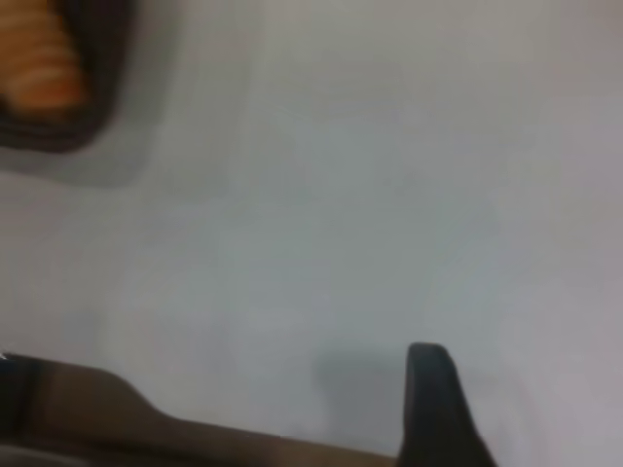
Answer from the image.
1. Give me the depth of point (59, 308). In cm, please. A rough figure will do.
46 centimeters.
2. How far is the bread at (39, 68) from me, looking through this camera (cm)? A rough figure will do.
42 centimeters.
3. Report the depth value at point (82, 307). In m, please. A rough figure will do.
0.46 meters.
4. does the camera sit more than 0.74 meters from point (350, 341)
No.
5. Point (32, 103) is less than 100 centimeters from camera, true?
Yes.
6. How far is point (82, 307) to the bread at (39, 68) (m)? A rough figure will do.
0.18 meters.
